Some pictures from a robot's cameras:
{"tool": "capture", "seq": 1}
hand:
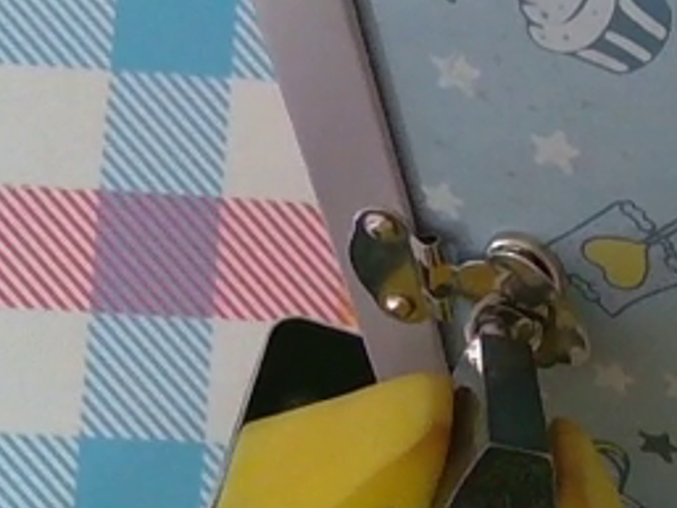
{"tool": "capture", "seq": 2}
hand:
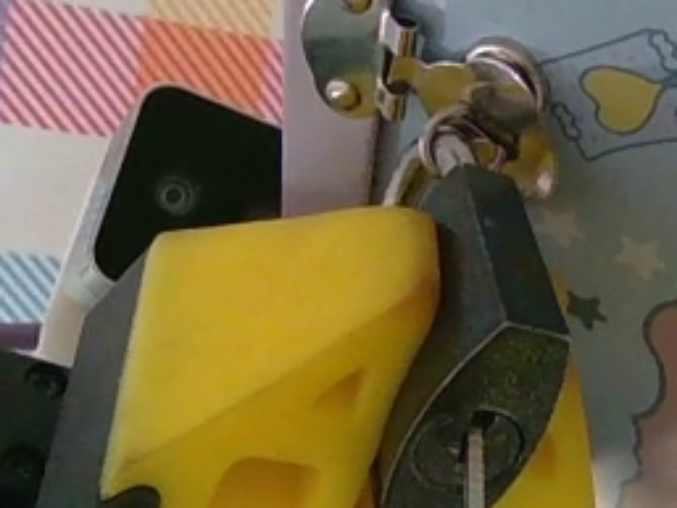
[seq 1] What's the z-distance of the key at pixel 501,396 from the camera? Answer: 0.121 m
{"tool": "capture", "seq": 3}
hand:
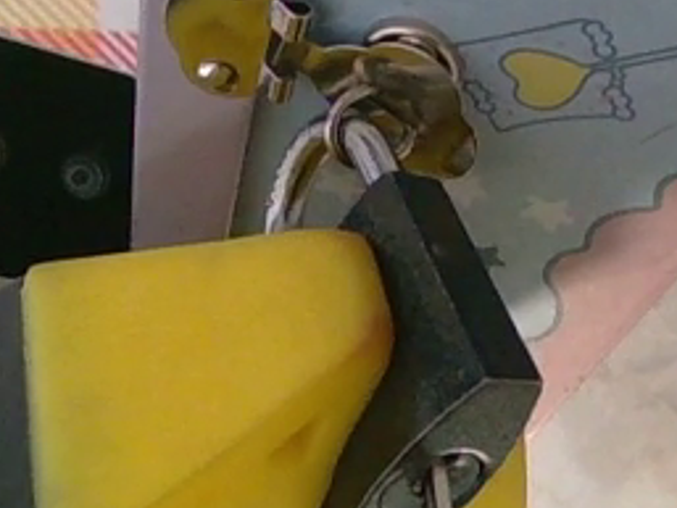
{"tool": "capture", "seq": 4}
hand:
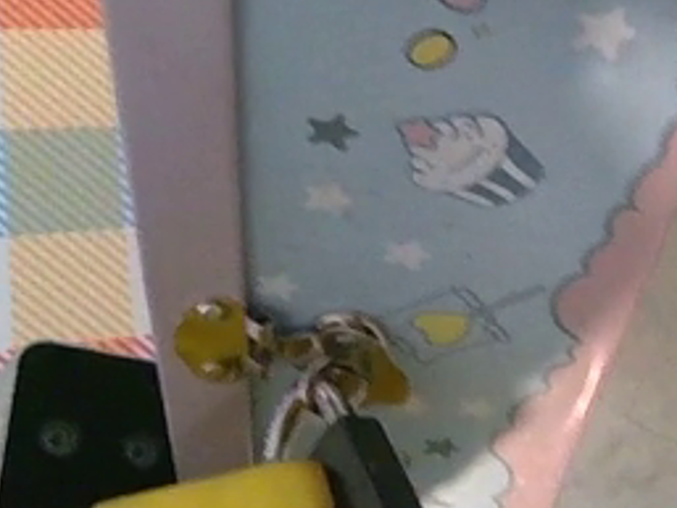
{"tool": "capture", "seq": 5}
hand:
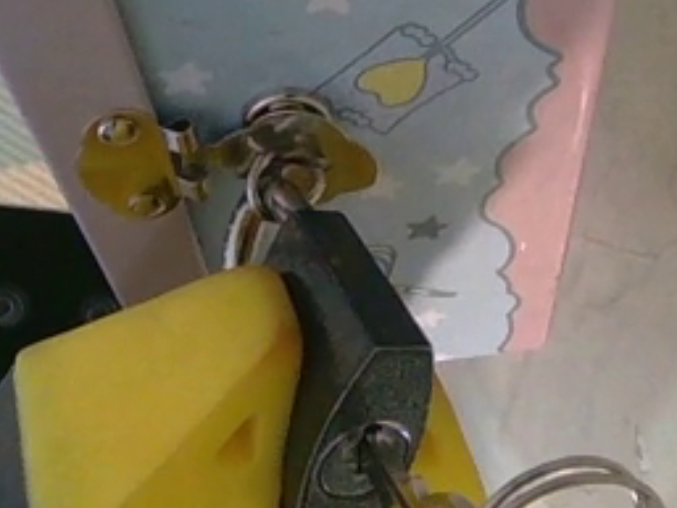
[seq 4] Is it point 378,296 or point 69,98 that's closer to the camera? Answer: point 378,296
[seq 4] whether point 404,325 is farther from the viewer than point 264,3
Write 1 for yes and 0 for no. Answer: 1
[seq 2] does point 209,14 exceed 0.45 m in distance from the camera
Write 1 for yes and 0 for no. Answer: 1
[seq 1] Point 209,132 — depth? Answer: 0.762 m
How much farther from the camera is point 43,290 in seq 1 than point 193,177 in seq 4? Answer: 0.621 m
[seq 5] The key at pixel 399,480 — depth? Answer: 0.121 m
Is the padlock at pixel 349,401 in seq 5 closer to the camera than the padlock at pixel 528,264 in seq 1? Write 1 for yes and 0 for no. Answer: 1
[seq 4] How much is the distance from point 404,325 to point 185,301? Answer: 0.034 m
